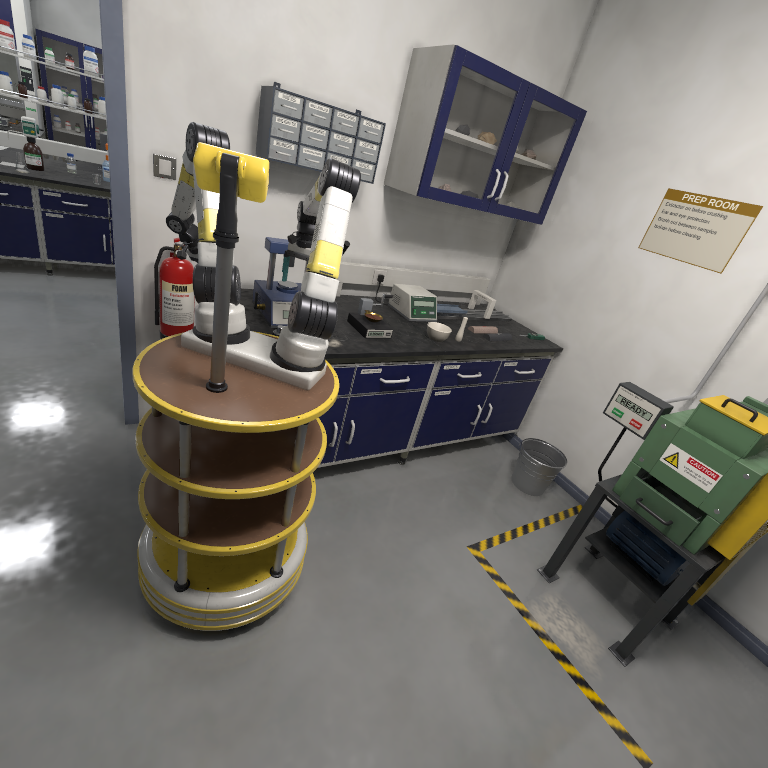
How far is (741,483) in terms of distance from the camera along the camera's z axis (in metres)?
1.38

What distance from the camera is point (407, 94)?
203.6 cm

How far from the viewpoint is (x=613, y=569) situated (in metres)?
2.17

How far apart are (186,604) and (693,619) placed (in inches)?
88.79

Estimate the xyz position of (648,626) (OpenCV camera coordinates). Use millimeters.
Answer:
(1030, 944, 1630)

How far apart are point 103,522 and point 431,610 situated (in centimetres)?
138.6

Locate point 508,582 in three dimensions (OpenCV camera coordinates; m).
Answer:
(0.575, 0.916, 1.931)

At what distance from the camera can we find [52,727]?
3.736ft

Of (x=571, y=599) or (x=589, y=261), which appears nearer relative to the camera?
(x=571, y=599)

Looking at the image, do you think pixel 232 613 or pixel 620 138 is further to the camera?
pixel 620 138

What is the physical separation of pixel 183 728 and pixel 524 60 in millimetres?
3260

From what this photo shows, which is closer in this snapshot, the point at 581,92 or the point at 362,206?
the point at 362,206

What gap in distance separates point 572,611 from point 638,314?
1.53 meters

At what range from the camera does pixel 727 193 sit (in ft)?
6.22

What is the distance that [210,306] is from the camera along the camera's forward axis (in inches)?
48.54

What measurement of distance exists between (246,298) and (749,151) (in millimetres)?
2357

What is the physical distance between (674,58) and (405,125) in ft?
4.41

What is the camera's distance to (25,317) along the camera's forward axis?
2.92 metres

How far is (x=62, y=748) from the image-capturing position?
3.636 ft

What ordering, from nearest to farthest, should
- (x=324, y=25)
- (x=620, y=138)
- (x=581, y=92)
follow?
(x=324, y=25) → (x=620, y=138) → (x=581, y=92)

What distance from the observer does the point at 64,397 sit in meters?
2.30

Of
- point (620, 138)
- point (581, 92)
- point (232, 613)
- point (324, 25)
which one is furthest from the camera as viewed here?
point (581, 92)

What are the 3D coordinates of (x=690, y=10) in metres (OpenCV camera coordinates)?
(1.443, -1.759, 1.971)
